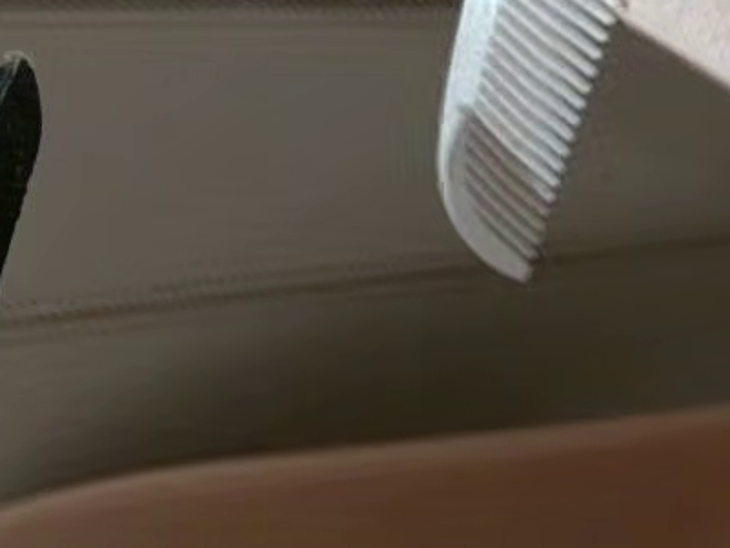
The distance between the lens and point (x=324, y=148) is 44.4 cm.
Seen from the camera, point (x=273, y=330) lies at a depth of 48.5 cm.
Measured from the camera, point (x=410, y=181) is 47.0 cm away.
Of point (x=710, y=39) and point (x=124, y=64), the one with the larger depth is point (x=124, y=64).
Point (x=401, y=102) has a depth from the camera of 44.8 cm.
